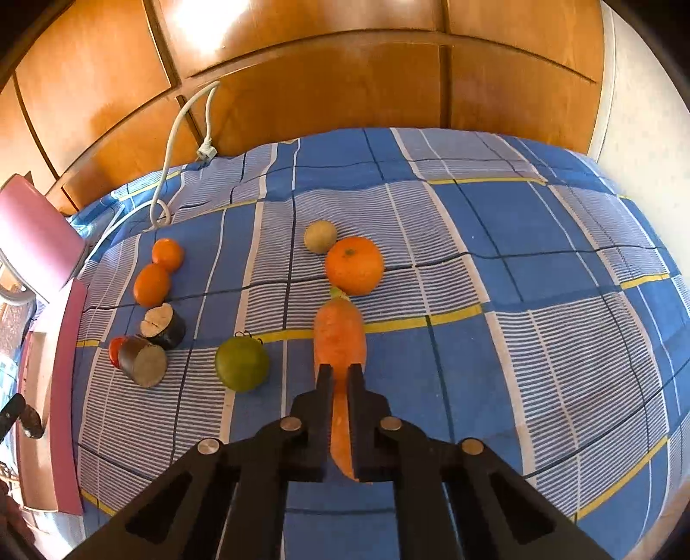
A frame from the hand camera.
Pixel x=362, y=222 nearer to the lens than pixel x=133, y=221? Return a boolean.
true

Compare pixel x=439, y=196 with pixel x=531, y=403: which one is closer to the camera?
pixel x=531, y=403

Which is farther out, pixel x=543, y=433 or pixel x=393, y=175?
pixel x=393, y=175

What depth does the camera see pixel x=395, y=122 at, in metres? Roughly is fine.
roughly 0.33 meters

